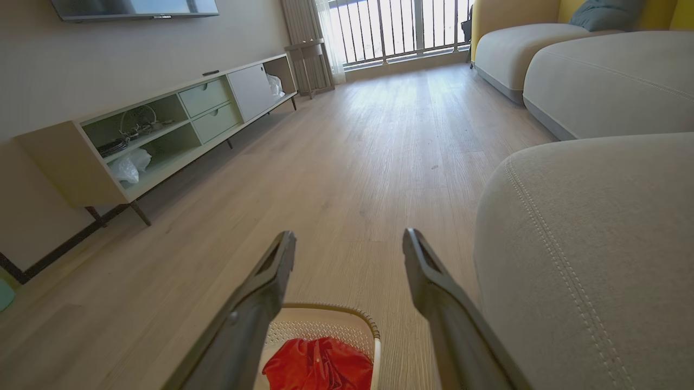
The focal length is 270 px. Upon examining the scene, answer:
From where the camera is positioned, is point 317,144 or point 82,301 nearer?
point 82,301

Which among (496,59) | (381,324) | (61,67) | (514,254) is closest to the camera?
(514,254)

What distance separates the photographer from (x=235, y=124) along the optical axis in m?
1.729

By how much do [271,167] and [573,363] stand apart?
1445 mm

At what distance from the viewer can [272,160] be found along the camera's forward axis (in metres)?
1.584

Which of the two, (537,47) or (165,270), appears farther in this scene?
(537,47)

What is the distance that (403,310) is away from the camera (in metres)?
0.613

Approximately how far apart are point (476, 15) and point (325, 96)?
1558 millimetres

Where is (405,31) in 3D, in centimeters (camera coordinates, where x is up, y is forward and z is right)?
(191.9, 315.0, 70.5)

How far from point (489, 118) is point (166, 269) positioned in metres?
1.642

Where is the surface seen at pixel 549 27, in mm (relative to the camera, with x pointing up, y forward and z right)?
(987, 1540, 1209)

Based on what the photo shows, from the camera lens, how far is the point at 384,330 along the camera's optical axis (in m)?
0.580

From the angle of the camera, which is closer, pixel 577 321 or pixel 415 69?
pixel 577 321

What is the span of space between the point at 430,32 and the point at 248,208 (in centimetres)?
310.0

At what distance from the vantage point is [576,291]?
232mm

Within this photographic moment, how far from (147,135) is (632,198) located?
62.60 inches

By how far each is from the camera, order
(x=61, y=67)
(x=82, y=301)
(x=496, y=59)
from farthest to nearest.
(x=496, y=59) > (x=61, y=67) > (x=82, y=301)

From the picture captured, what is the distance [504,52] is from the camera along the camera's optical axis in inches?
60.84

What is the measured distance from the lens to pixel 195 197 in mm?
1368

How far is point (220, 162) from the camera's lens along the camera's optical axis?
1.760 meters

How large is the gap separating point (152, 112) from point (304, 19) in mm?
2325

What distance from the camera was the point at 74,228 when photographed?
1169 mm

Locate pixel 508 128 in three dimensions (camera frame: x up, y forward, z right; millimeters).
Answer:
(317, 1293, 788)
